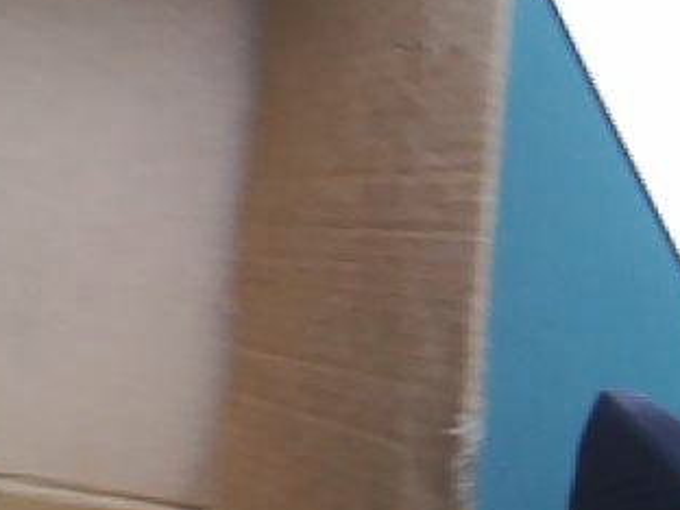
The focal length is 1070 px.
What's the distance to the point at x=33, y=450 from the camera position? Answer in centimetres. No need to be exact. Say it as you would aloud.
=> Thirty-three centimetres.
Checking: how far is the point at x=70, y=506 from my camera right now? Answer in centimetres. No need to be exact. Say it as you would aloud.
=> Thirty-two centimetres.
The point at x=73, y=334 — depth? Answer in centimetres. No need to be exact. Say it as you would aloud.
=> Thirty-four centimetres.
